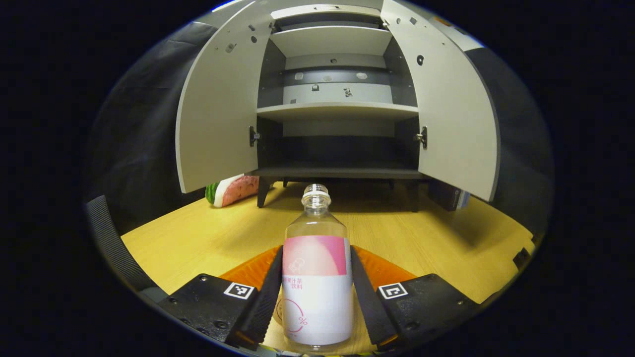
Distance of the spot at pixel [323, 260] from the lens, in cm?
Around 10.6 centimetres.
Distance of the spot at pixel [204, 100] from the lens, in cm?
Around 19.5 centimetres.
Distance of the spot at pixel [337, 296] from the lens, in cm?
Around 9.0 centimetres.
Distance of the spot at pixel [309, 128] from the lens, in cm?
Around 58.9 centimetres.
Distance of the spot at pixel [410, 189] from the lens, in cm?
Around 41.2 centimetres.
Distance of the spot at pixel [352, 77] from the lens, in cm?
Around 54.0 centimetres.
